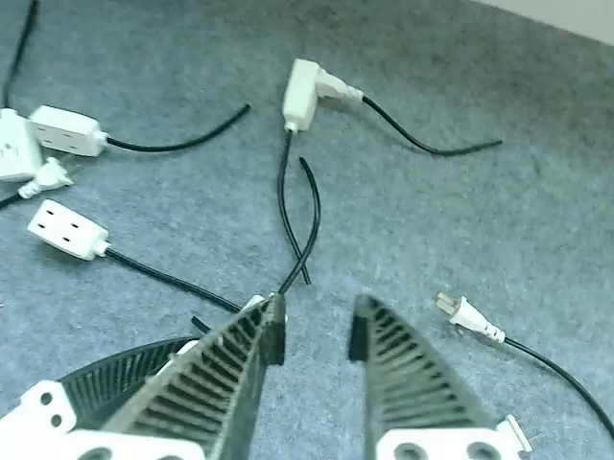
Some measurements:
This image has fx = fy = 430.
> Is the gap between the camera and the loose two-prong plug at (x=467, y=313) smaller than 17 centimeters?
No.
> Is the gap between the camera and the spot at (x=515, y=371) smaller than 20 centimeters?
No.
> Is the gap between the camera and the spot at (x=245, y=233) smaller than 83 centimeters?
Yes.
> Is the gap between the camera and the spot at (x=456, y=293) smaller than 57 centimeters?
Yes.
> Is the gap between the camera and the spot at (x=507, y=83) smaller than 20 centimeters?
No.
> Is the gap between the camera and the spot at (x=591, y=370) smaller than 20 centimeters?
No.
